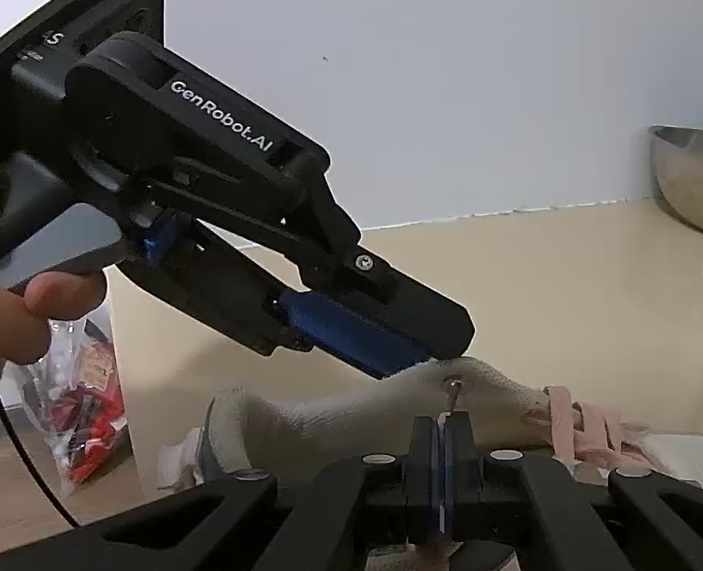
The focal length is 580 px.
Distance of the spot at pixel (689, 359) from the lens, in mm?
366mm
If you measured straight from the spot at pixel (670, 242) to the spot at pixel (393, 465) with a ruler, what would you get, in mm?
589mm
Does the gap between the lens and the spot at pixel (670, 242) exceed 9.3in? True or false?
true
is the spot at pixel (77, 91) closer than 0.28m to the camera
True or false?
true
